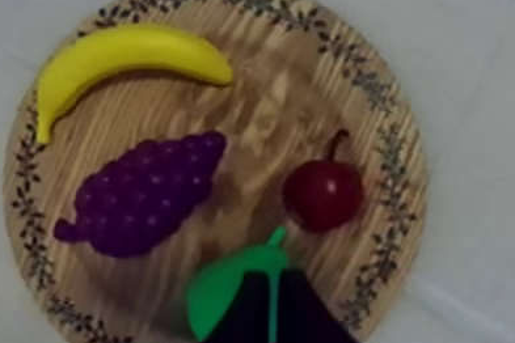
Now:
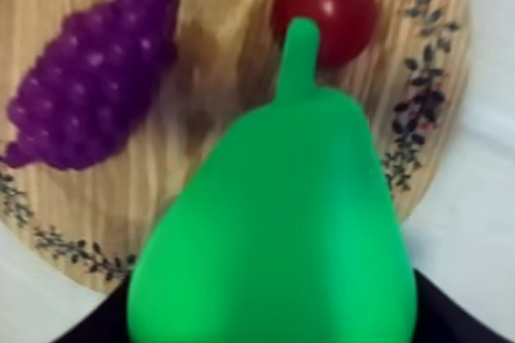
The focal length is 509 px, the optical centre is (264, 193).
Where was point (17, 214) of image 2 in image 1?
[40, 278]
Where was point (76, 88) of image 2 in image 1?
[138, 194]
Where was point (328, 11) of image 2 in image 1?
[331, 190]
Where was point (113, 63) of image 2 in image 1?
[170, 185]
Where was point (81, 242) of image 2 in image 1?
[89, 317]
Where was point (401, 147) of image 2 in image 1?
[359, 297]
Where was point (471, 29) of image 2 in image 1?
[424, 221]
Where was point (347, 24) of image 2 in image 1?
[341, 202]
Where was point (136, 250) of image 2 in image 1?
[134, 334]
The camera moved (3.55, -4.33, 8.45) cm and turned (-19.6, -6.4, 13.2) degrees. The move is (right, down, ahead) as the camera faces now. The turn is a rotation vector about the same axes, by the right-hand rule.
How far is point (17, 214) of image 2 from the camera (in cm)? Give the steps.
In image 1: (40, 278)
Lens distortion: too large to triangulate
Estimated depth ~ 31.2 cm
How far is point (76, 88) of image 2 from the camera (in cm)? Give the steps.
In image 1: (138, 194)
Lens distortion: too large to triangulate
Estimated depth ~ 23.4 cm
